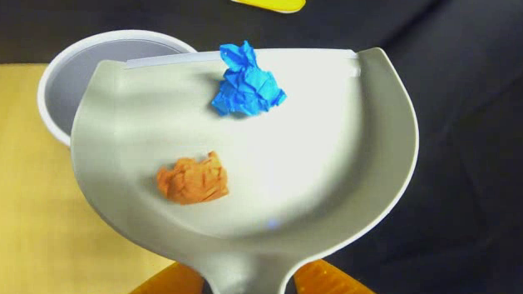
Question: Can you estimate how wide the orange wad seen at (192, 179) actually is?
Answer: 4.5cm.

